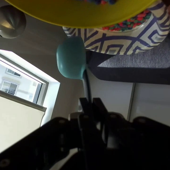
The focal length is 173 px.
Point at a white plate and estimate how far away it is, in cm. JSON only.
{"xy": [112, 45], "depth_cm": 33.8}
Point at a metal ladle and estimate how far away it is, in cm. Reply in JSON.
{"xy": [9, 21], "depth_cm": 34.1}
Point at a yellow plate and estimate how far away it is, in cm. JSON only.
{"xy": [72, 16], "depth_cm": 21.9}
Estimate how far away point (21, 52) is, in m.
0.59
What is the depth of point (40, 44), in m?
0.49
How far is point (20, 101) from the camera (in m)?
1.55
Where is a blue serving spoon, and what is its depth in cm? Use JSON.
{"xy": [71, 59], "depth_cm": 18.7}
